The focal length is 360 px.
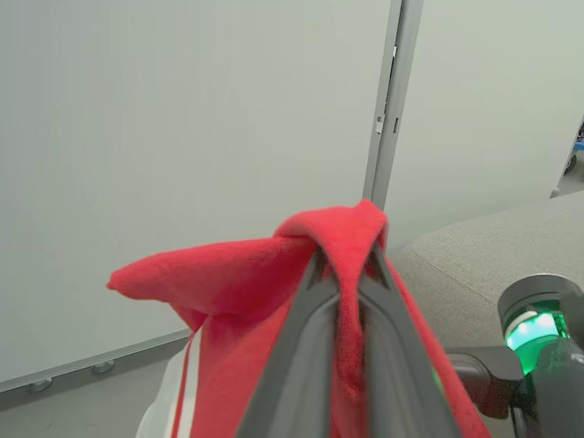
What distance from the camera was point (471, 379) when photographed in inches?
4.95

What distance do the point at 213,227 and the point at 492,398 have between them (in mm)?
590

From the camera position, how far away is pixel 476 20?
0.77 meters

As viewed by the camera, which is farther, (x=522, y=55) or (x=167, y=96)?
(x=522, y=55)

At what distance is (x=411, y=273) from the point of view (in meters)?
0.56

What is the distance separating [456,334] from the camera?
1.571 feet

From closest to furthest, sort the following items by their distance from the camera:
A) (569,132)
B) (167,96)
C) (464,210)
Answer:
(167,96) → (464,210) → (569,132)

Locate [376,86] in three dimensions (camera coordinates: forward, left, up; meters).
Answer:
(0.724, -0.176, 0.275)

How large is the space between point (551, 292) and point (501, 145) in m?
1.02

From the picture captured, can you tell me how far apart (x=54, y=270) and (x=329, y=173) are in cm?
50.2

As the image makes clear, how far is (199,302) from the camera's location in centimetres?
12.9

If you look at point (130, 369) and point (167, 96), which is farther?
point (130, 369)

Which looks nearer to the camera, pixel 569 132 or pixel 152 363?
pixel 152 363

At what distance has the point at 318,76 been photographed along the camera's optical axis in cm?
65.3

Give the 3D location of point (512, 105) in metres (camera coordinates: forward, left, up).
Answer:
(0.947, -0.629, 0.325)

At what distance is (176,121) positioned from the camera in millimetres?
570

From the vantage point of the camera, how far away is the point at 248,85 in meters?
0.60

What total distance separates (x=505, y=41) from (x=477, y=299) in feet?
2.37

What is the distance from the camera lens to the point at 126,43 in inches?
19.55

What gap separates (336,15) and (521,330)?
627mm

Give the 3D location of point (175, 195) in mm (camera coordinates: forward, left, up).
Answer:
(616, 188, 39)

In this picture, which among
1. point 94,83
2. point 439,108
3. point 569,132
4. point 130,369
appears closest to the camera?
point 94,83

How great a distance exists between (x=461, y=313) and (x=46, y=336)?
641mm
